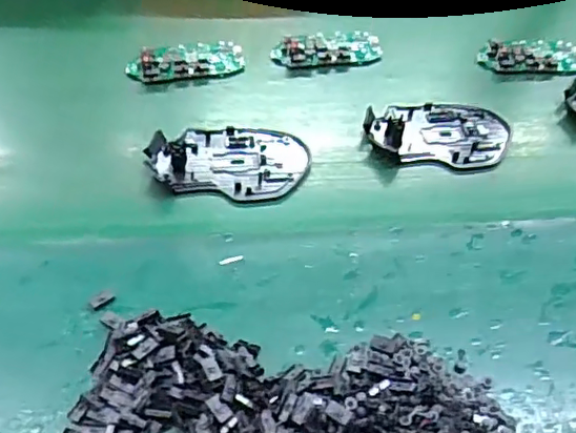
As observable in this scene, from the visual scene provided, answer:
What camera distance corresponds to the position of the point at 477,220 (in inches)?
16.20

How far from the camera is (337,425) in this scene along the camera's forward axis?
30.7 cm

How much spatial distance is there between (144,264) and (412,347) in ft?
0.556

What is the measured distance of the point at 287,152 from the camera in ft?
1.491

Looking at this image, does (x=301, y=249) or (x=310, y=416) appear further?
(x=301, y=249)

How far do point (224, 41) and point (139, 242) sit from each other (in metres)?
0.237

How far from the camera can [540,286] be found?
1.247ft

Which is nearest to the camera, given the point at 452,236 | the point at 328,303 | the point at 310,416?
the point at 310,416

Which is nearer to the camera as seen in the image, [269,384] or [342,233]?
[269,384]

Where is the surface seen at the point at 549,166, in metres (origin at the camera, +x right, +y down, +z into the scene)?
(0.200, -0.038, 0.462)

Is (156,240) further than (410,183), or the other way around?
(410,183)

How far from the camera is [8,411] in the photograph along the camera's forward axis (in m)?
0.312

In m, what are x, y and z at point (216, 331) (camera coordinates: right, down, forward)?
(-0.041, 0.066, 0.343)

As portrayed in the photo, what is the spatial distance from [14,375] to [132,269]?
88 mm

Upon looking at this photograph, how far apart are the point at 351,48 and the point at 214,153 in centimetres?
17.9

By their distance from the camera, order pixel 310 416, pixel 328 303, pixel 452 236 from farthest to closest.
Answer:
pixel 452 236
pixel 328 303
pixel 310 416

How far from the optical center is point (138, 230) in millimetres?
399

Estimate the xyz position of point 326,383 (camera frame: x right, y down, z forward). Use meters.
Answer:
(0.021, 0.090, 0.325)

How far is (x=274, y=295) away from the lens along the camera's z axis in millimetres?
366

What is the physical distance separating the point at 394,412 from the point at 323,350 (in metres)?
0.053

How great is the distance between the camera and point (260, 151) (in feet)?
1.487

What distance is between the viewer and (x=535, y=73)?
541 mm

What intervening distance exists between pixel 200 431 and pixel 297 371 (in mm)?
61
